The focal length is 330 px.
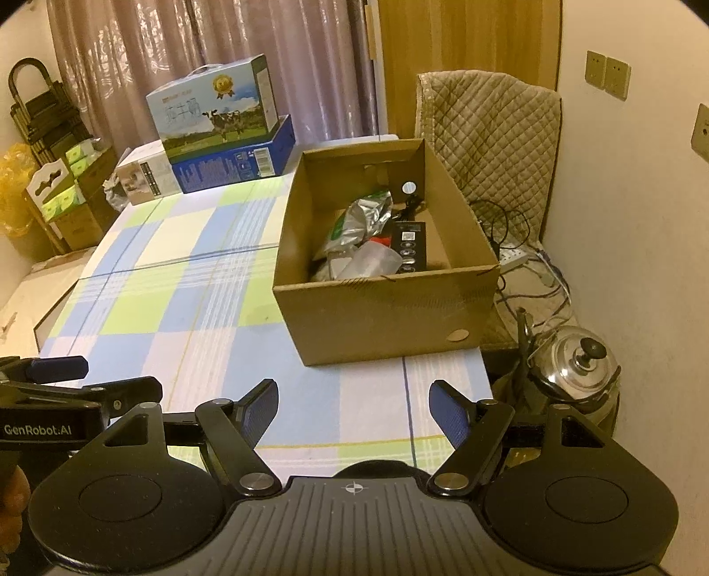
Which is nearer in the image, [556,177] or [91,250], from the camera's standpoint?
[556,177]

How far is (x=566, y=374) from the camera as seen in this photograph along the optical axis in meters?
0.495

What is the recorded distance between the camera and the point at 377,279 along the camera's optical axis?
0.286m

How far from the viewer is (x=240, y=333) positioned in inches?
17.01

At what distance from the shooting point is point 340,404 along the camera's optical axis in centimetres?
34.9

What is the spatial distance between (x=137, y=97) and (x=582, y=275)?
2214mm

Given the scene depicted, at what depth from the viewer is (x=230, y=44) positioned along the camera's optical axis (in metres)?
1.180

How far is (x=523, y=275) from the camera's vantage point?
0.863 m

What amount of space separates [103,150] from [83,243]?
490 mm

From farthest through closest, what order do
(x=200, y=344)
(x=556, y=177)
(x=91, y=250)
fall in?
(x=91, y=250), (x=556, y=177), (x=200, y=344)

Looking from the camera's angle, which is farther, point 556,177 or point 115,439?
point 556,177

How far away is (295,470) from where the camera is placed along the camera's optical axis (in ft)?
0.997

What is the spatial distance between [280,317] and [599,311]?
750 millimetres

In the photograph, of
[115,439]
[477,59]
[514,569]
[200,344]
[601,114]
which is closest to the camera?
[514,569]

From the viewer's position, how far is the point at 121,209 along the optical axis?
1.167m

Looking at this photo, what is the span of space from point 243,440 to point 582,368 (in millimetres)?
601

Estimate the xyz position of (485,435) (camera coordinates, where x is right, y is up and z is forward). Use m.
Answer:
(0.032, -0.031, 0.073)

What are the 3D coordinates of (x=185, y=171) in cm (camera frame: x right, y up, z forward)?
(-41.6, 33.6, 69.6)

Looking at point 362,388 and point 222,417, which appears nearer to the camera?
point 222,417

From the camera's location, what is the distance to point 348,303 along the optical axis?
1.000 ft

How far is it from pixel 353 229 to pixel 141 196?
0.674m

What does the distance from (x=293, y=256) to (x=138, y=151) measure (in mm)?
722

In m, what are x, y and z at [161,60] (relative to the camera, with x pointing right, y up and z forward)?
(-1.014, 1.309, 1.162)
